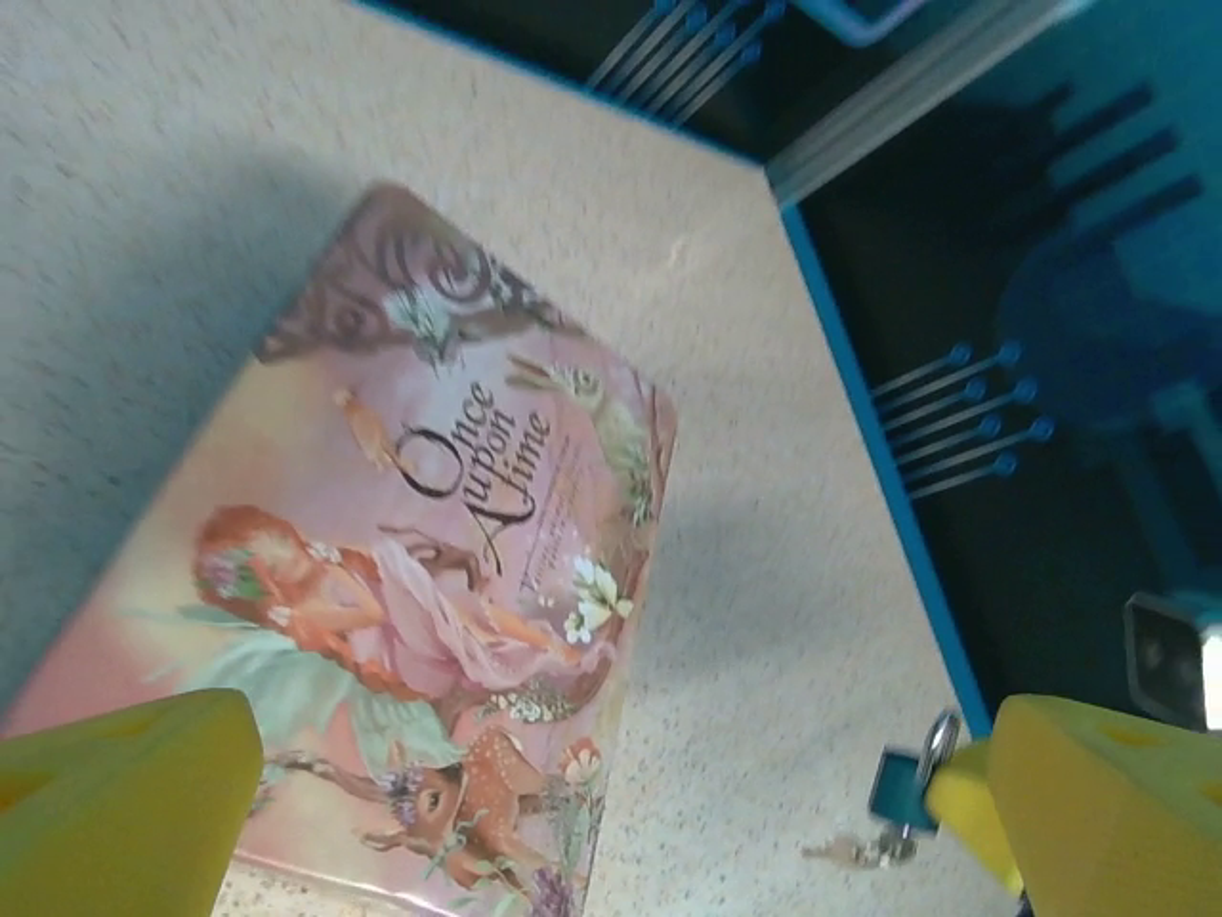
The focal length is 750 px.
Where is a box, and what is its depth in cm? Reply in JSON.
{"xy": [396, 543], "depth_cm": 25.1}
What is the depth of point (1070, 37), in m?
0.624
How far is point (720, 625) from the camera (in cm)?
47.3
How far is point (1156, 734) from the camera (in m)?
0.076
